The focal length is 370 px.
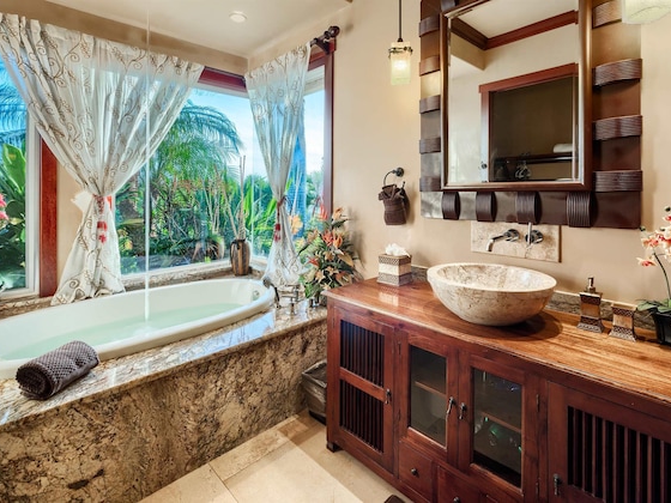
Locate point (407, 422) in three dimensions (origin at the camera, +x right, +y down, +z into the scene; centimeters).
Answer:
(31, 73, 161)

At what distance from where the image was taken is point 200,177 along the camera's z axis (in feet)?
11.2

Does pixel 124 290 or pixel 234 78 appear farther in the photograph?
pixel 234 78

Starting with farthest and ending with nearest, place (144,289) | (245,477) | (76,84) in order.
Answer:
1. (144,289)
2. (76,84)
3. (245,477)

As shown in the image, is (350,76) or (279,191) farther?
(279,191)

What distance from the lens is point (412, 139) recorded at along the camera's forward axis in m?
2.19

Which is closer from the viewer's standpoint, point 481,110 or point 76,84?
point 481,110

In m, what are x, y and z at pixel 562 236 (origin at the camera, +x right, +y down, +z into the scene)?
(0.99, -0.07, 1.64)

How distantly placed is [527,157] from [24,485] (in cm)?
245

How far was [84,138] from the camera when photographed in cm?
257

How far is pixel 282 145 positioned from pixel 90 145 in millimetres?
1346

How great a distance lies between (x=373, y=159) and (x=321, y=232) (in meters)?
0.60

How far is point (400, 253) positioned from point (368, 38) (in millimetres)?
1439

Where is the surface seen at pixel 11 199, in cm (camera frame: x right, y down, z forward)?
(-218, -35, 251)

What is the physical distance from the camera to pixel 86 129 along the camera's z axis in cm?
258

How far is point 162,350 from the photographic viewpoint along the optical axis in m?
1.93

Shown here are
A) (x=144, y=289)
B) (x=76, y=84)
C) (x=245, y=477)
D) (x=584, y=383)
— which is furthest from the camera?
(x=144, y=289)

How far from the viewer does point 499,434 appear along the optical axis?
4.40 feet

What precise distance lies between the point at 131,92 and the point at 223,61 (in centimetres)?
92

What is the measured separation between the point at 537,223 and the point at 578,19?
83 cm

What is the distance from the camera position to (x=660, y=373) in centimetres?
106

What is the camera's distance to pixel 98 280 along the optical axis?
2.69m

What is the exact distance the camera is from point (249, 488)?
5.86ft
